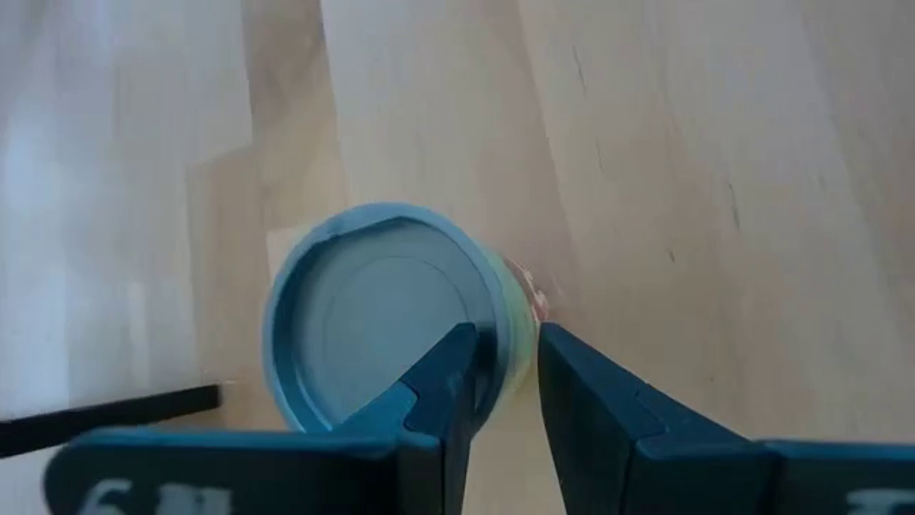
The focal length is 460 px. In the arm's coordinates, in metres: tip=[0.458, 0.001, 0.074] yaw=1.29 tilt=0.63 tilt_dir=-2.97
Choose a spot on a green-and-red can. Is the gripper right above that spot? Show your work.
Green-and-red can: at (381, 309)
Where the gripper would land: (504, 342)
Gap right in the image: about -0.034 m
Gap up in the image: about 0.009 m
Image right, in the arm's axes = (cos(yaw), sin(yaw)) = (cos(1.29), sin(1.29)) = (0.277, 0.961)
Image up, in the arm's axes = (-sin(yaw), cos(yaw)) = (-0.961, 0.277)
Move = gap right * image right + gap up * image up = -0.034 * (0.277, 0.961) + 0.009 * (-0.961, 0.277) = (-0.018, -0.030) m
New position = tip + move = (0.458, 0.001) + (-0.018, -0.030) = (0.440, -0.029) m
Length of the move = sqrt((-0.018)^2 + (-0.030)^2) = 0.035 m
Lined up (within 0.02 m)? 0.035 >= 0.02, so no
